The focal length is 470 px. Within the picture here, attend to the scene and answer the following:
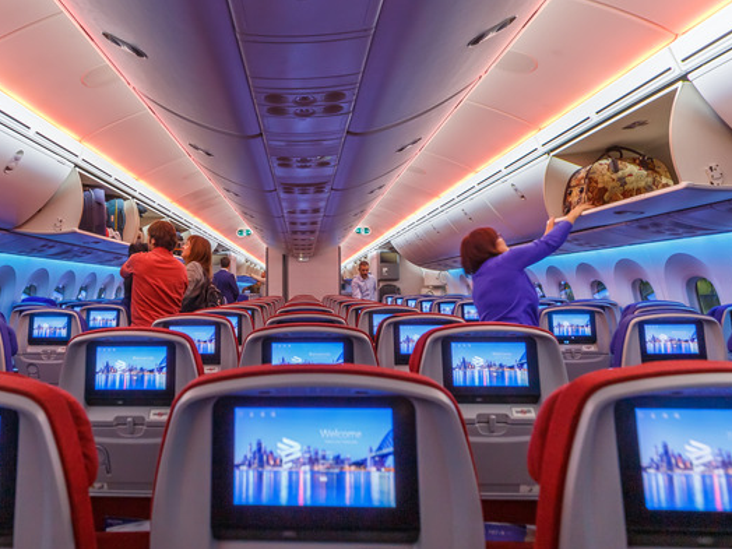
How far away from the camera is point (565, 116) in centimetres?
628

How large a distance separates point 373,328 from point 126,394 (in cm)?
304

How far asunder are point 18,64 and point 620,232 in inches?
351

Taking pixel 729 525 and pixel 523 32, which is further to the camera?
pixel 523 32

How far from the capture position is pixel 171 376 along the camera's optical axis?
267 cm

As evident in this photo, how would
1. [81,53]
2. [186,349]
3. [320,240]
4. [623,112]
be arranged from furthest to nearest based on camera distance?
[320,240] → [623,112] → [81,53] → [186,349]

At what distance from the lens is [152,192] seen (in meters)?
9.96

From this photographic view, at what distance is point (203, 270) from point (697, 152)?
18.0 ft

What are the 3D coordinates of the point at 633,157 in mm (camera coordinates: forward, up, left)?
(6823, 1576, -3504)

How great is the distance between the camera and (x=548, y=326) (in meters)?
5.50

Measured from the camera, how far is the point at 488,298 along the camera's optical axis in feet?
12.6

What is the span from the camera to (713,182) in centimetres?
528

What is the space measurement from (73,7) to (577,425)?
2.85 metres

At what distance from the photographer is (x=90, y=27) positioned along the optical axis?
239cm

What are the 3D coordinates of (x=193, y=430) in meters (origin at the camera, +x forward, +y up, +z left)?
(1.16, -0.41, 0.45)

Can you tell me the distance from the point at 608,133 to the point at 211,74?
16.9ft

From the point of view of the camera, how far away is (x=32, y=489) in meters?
1.02

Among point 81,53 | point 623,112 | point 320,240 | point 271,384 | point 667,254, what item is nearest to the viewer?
point 271,384

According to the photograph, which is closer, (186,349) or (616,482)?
(616,482)

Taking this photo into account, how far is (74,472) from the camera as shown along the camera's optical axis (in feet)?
3.28

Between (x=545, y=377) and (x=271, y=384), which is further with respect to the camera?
(x=545, y=377)

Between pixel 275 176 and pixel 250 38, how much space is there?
3866mm

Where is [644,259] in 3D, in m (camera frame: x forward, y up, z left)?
(10.61, 0.32, -5.65)
